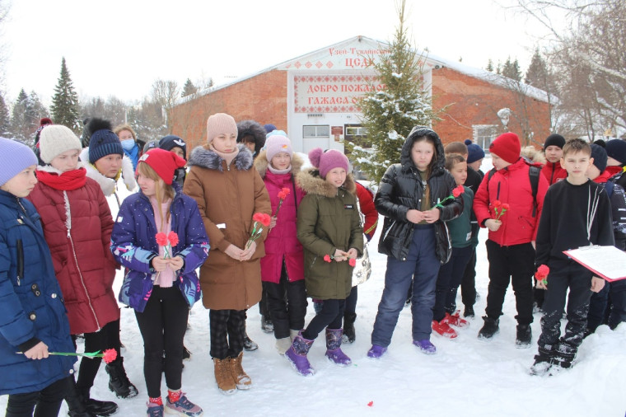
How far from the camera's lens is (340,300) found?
3.68m

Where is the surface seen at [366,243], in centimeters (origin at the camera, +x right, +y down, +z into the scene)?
(57, 37, 419)

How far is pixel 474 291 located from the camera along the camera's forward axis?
4863mm

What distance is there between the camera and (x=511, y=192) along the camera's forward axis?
4.08 metres

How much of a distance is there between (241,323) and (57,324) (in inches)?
56.8

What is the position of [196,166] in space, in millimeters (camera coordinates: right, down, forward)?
(-975, -355, 3295)

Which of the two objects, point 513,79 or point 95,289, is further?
point 513,79

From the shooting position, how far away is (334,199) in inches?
144

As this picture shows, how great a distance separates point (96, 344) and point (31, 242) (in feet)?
3.45

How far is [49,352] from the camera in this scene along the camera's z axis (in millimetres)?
2291

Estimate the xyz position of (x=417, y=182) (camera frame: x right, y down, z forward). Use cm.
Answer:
(102, -25, 385)

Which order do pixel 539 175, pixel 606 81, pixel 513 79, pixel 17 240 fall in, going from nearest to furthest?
pixel 17 240 → pixel 539 175 → pixel 606 81 → pixel 513 79

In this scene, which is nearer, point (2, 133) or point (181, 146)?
point (181, 146)

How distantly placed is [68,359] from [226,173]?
67.0 inches

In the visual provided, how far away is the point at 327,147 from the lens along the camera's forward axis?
69.0 ft

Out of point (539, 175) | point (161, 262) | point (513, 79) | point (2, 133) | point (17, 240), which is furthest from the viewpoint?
point (2, 133)

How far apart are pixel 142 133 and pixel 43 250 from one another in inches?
2086

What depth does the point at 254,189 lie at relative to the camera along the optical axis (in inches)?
134

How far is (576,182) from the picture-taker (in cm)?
344

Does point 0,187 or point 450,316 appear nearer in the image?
point 0,187

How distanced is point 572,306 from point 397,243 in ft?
5.25

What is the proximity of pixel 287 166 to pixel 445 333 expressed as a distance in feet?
8.10

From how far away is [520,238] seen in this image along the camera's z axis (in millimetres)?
4004
